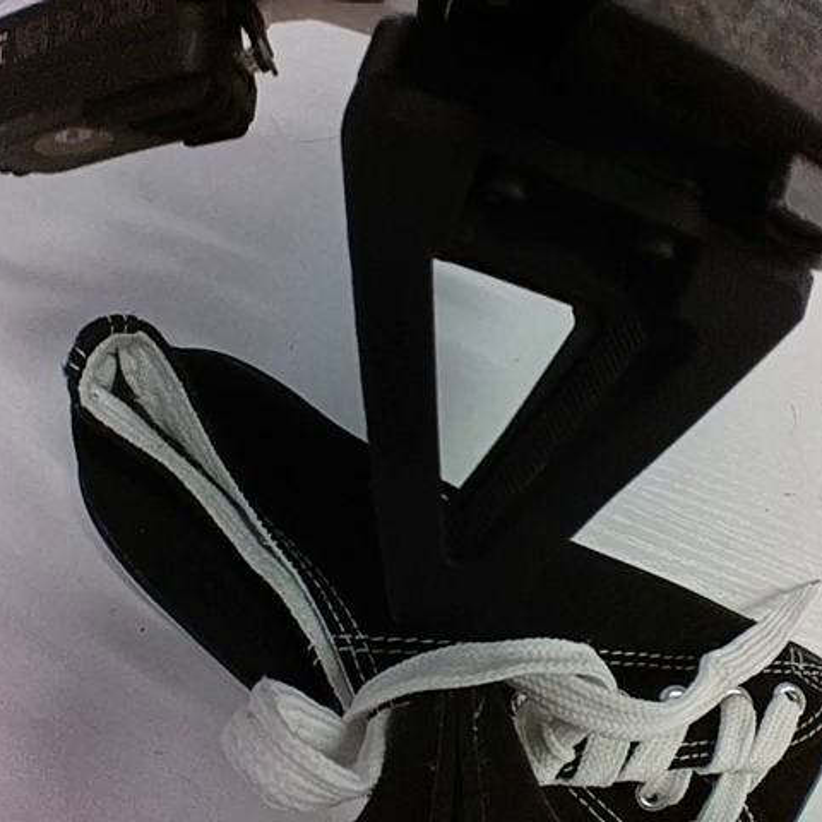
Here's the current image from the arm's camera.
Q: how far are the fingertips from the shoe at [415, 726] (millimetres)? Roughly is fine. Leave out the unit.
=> 21
